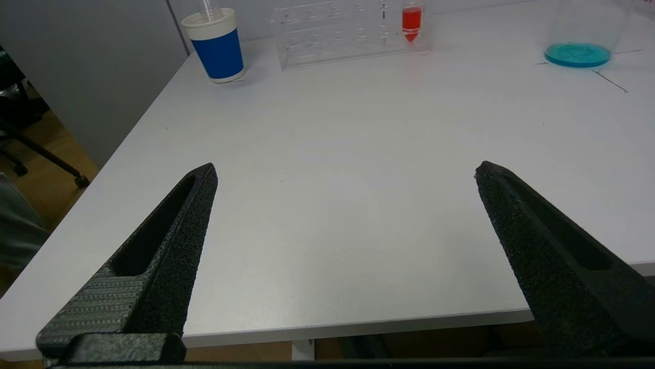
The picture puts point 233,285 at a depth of 249 mm.
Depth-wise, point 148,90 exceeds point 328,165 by 488 mm.
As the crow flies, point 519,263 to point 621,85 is 417 mm.
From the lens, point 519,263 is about 94 mm away.
